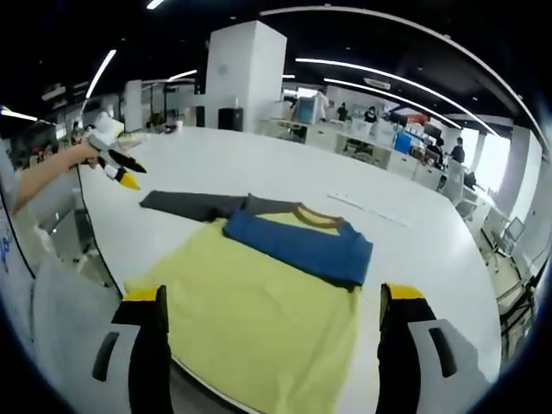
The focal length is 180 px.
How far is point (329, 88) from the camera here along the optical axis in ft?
18.228

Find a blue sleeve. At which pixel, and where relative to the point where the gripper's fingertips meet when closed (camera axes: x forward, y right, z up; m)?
(297,246), offset (0.231, 0.039, -0.021)

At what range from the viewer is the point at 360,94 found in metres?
5.143

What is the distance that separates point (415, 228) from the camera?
45.3 centimetres

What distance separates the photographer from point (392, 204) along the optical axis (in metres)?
0.568

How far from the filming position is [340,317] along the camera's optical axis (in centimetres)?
22.6

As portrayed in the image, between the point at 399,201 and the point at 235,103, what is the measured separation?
9.082ft

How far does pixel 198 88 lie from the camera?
275.0 centimetres

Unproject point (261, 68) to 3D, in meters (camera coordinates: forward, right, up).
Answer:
(2.363, -0.181, 2.300)

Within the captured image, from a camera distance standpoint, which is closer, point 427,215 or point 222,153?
point 427,215

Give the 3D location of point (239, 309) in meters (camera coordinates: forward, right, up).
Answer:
(0.236, -0.049, -0.148)

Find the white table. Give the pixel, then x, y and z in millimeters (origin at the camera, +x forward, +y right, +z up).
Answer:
(260, 164), at (744, -53, 182)

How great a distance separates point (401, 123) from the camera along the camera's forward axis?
4218mm

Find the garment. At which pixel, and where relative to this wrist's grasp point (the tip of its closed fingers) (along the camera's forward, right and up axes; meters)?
(260,302), offset (0.122, -0.031, -0.087)

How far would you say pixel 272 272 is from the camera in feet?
0.986

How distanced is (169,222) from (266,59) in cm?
321.3

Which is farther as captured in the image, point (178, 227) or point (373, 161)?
point (373, 161)

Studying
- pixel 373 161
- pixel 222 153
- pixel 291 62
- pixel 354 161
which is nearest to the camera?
pixel 222 153

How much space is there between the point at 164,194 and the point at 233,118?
240.5 centimetres

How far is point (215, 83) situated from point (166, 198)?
122.59 inches
